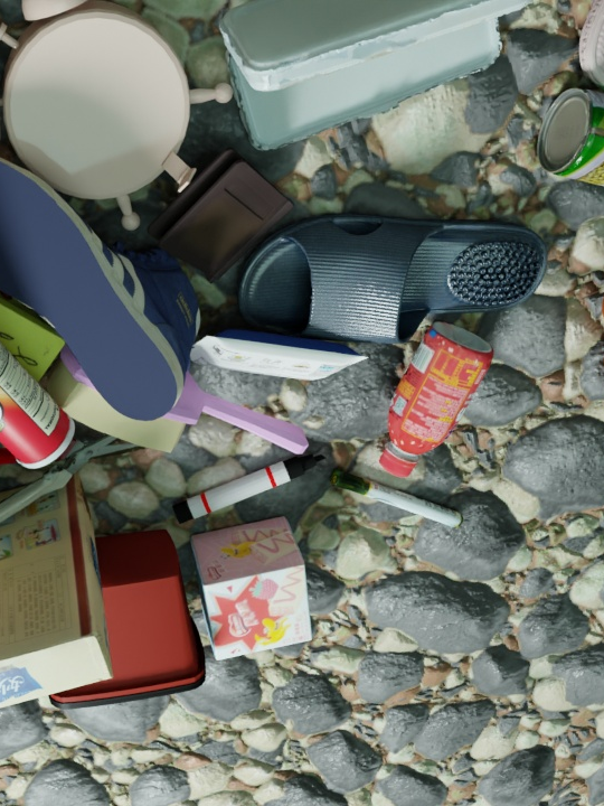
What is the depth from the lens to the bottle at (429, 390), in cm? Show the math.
Edge pixels: (467, 330), (391, 474)
Actual size parallel to the image plane ≈ 14.2 cm
Size in pixels = √((467 − 391)² + (474 − 330)²) = 163 px
Focal length ≈ 1030 px
Depth = focal length × actual size ÷ size in pixels = 1030 × 14.2 ÷ 163 = 89.7 cm
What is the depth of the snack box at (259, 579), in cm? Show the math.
Edge pixels: (241, 524), (267, 650)
Actual size parallel to the image plane ≈ 11.9 cm
Size in pixels = √((267 − 241)² + (650 − 524)²) = 129 px
Depth = focal length × actual size ÷ size in pixels = 1030 × 11.9 ÷ 129 = 95.0 cm
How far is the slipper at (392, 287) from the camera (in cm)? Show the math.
Edge pixels: (243, 269), (540, 283)
Actual size parallel to the image plane ≈ 23.9 cm
Size in pixels = √((540 − 243)² + (283 − 269)²) = 297 px
Depth = focal length × actual size ÷ size in pixels = 1030 × 23.9 ÷ 297 = 82.9 cm
